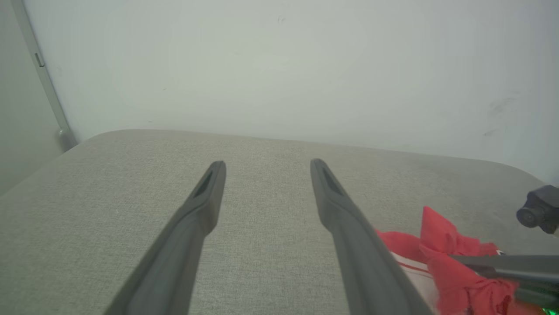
Operator: the surface at (71, 149) further from lens than the garment at pixel (441, 228)
Yes or no?
Robot: Yes.
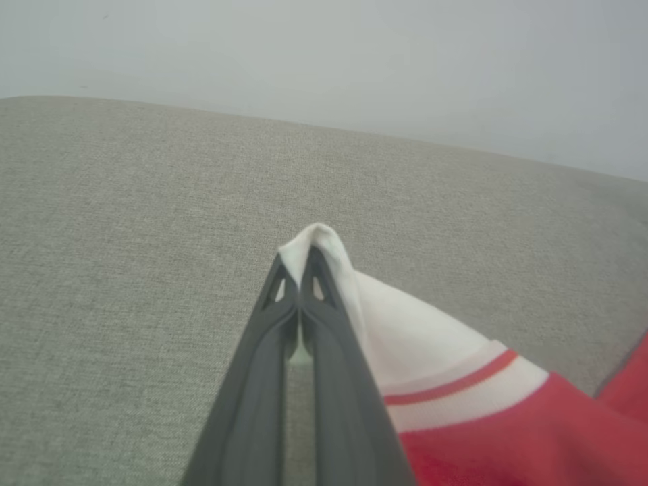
Operator: the surface at (526, 131) further from lens than the surface at (80, 251)
Yes or no?
Robot: Yes.
